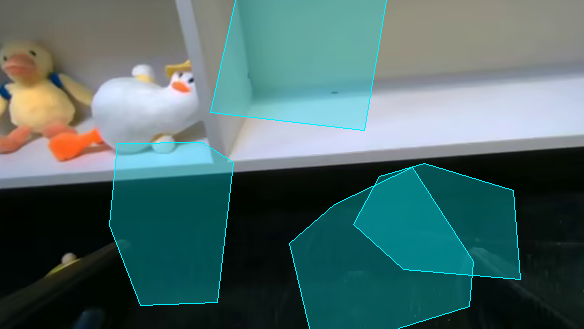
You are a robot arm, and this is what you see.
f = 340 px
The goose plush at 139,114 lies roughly 283 mm from the fingertips.
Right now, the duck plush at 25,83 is 450 mm from the gripper tips.
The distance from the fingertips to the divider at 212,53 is 248 mm.
